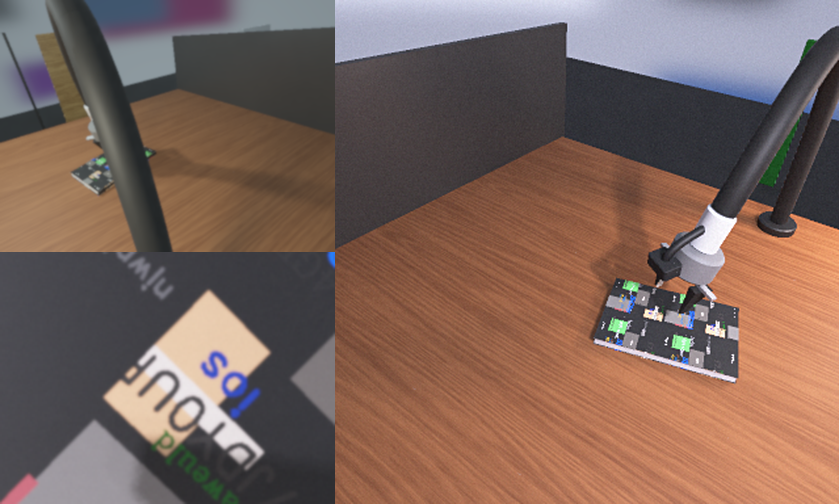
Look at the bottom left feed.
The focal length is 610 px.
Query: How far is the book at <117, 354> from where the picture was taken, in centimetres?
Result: roughly 13.1 centimetres
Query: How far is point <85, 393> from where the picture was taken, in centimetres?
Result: roughly 13.1 centimetres
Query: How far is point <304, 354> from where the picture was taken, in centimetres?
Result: roughly 13.6 centimetres
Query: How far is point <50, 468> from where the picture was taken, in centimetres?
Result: roughly 13.3 centimetres
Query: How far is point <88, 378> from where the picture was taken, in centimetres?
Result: roughly 13.1 centimetres
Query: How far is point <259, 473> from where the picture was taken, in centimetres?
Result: roughly 13.9 centimetres
